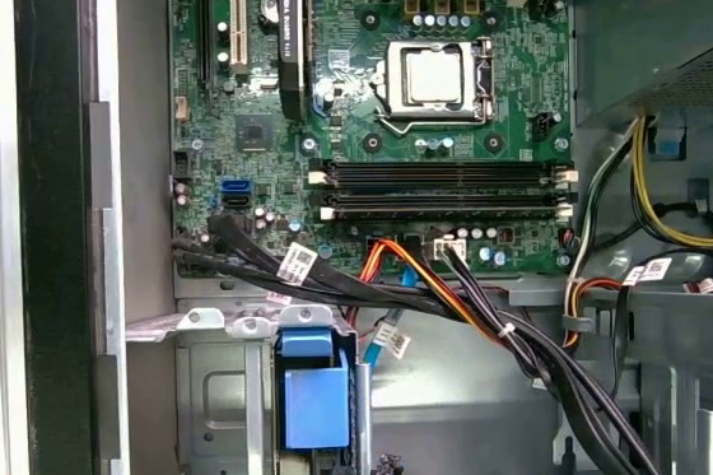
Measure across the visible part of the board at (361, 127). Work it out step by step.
Actual span ~ 24.2 cm
Edges: (173, 127), (568, 127)
Apparent span = 568 - 173 = 395 px
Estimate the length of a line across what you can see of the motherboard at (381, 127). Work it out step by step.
Actual span ~ 24.4 cm
Edges: (173, 127), (571, 127)
Apparent span = 571 - 173 = 398 px
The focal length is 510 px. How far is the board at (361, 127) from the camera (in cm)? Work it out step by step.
Distance = focal length * actual span / apparent span = 510 * 24.2 / 395 = 31.2 cm
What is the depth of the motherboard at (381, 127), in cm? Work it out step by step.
Distance = focal length * actual span / apparent span = 510 * 24.4 / 398 = 31.3 cm
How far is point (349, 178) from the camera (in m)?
0.295
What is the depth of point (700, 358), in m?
0.214
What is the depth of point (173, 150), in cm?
29.8
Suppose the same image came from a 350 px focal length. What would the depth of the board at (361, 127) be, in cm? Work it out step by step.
Distance = focal length * actual span / apparent span = 350 * 24.2 / 395 = 21.4 cm
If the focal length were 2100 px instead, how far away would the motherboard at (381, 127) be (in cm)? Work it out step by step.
Distance = focal length * actual span / apparent span = 2100 * 24.4 / 398 = 128.7 cm
